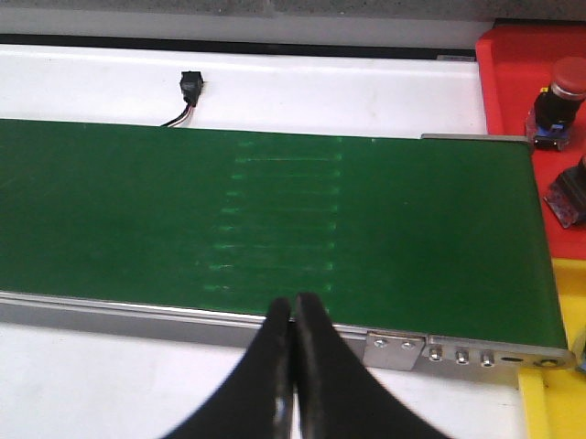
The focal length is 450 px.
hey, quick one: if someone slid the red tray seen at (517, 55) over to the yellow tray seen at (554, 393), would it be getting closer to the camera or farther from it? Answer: closer
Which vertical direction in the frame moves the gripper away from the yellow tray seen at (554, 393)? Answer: up
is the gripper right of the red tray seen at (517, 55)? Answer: nope
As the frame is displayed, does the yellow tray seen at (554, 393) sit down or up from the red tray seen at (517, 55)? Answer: down
